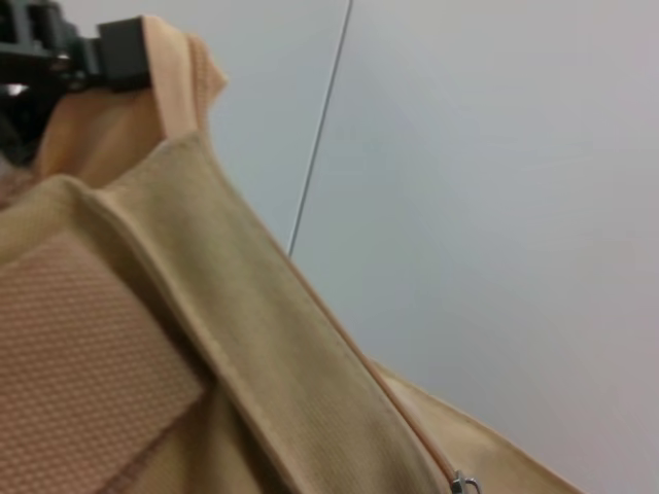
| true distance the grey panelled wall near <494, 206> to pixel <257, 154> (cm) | 19.6 |
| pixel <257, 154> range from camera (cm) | 50.8 |
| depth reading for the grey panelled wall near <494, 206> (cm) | 42.7 |
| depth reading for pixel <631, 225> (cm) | 39.2 |
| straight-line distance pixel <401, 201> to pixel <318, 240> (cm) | 6.9 |
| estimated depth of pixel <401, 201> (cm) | 45.3 |
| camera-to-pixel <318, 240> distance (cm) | 47.2 |
